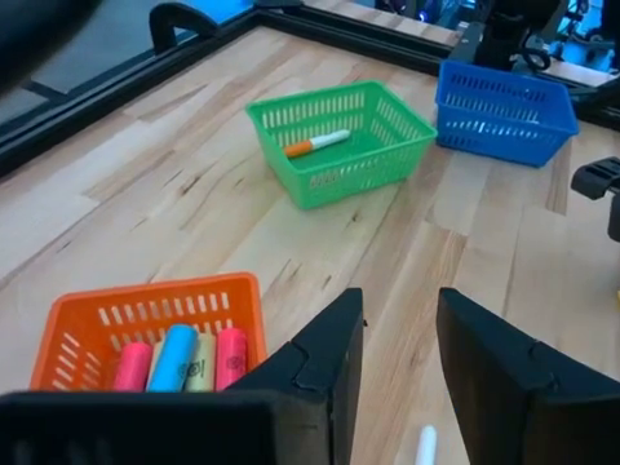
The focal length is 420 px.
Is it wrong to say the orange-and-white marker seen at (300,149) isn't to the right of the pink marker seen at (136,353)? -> Yes.
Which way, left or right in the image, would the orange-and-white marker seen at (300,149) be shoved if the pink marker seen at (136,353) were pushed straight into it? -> Right.
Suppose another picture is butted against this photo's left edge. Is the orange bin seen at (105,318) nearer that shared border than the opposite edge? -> Yes.
